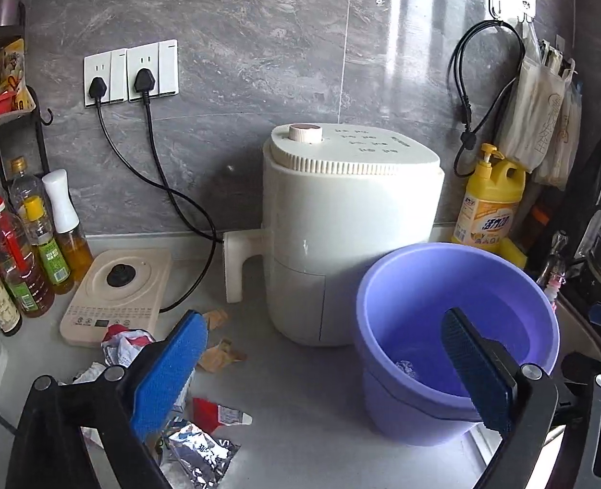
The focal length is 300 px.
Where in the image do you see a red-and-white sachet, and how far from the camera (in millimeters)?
(218,414), 275 millimeters

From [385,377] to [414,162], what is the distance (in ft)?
0.655

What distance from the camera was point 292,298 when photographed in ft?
1.116

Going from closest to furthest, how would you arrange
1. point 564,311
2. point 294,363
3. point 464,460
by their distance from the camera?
point 464,460, point 294,363, point 564,311

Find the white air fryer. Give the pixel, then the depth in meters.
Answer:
(351,233), 0.283 meters

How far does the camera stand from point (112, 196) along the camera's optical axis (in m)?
0.463

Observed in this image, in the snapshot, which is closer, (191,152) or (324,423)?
(324,423)

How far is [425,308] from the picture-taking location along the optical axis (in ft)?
1.081

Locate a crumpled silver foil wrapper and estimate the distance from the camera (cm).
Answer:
[200,450], 22.8 cm

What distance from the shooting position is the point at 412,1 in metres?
0.338

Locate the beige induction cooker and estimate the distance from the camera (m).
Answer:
[116, 296], 0.404 m

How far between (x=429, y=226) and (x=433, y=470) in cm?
28.6

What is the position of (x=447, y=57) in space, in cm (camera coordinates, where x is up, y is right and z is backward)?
(32.8, 25.5, -39.8)

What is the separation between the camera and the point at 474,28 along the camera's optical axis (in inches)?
14.09

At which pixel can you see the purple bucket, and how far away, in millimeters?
(418, 322), 337 millimeters

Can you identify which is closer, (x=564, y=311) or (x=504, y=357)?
(x=504, y=357)

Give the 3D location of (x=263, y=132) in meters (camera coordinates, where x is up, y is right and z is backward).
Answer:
(0.178, -0.060, -0.448)

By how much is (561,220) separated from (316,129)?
60.9 cm

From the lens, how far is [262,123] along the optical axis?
0.440 metres

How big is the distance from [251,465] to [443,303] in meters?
0.289

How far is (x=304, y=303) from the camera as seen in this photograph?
33.6 centimetres

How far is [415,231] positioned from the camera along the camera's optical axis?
30.2cm
